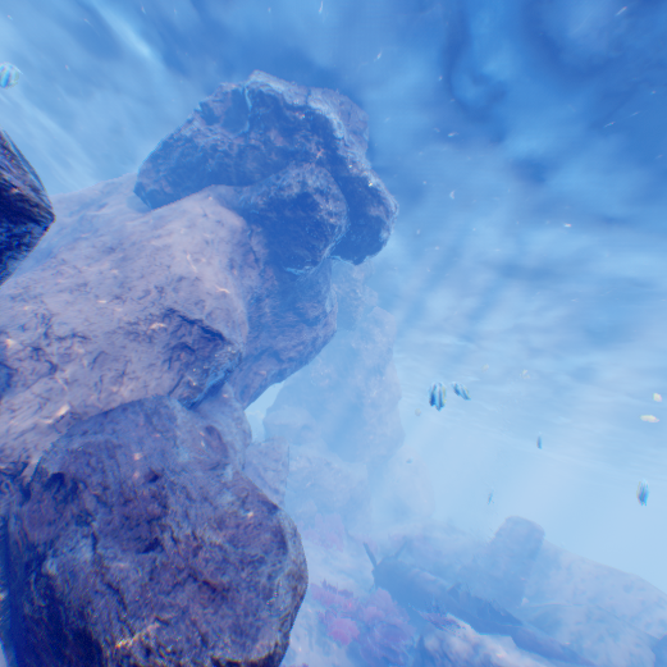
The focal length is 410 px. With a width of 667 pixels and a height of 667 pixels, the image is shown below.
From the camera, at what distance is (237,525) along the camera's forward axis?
4675 millimetres

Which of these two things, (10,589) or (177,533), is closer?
(177,533)

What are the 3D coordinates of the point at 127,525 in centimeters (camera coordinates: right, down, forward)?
(-219, 202, 449)

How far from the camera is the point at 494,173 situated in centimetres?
1208

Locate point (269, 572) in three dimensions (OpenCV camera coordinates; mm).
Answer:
(-641, 2365, 4261)

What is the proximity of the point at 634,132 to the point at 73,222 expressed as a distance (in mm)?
15014

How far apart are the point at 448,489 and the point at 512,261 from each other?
49084mm

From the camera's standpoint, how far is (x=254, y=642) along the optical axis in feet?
12.1

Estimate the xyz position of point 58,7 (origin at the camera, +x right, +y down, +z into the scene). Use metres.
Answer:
(-8.23, -9.77, 11.47)

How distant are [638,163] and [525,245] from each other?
486 centimetres

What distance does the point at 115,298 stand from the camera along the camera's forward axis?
23.5 feet

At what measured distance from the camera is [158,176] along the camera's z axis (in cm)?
1117

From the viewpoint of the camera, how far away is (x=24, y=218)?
3.61 metres

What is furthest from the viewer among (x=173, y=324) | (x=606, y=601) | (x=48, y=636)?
(x=606, y=601)

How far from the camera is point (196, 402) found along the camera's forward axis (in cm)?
824

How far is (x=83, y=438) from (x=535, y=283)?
55.3ft

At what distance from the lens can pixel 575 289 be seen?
54.3ft

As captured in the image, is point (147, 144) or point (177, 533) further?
point (147, 144)

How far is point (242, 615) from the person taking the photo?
3.84 metres

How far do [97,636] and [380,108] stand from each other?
39.9 ft

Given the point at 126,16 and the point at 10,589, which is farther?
the point at 126,16

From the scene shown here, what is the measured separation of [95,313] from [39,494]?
9.86 feet

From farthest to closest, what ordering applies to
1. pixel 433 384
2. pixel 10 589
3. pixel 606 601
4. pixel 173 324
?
pixel 606 601 > pixel 433 384 > pixel 173 324 > pixel 10 589
